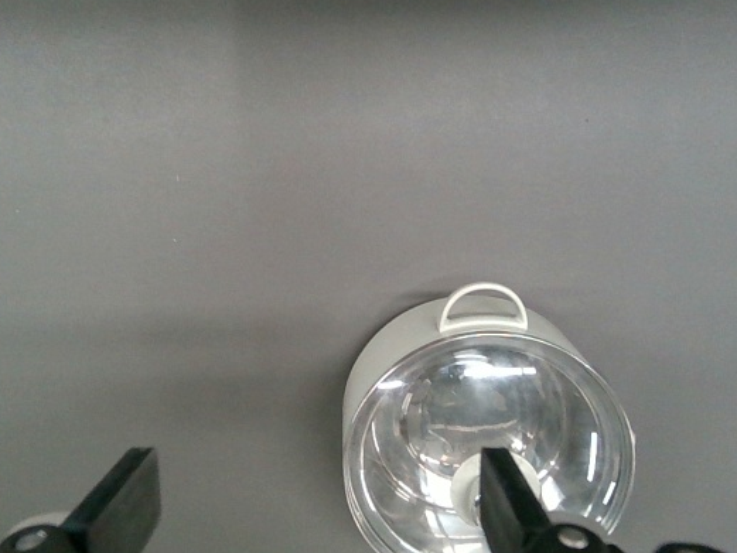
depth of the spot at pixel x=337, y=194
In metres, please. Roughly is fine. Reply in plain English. The spot at pixel x=337, y=194 sits 0.54 m from the camera.
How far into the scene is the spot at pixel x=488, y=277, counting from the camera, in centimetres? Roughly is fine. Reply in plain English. From the lens, the spot at pixel x=488, y=277 is about 56 cm away.
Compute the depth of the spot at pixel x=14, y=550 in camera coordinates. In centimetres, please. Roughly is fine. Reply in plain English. The spot at pixel x=14, y=550 appears at a camera distance of 10 cm.
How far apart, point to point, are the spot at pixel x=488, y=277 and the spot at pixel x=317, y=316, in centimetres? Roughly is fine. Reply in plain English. The distance from the spot at pixel x=488, y=277 to the spot at pixel x=317, y=316 is 18 cm.
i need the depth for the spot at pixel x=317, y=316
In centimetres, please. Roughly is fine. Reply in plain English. From the lens, the spot at pixel x=317, y=316 is about 57 cm away.
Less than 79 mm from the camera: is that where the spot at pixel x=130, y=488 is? no
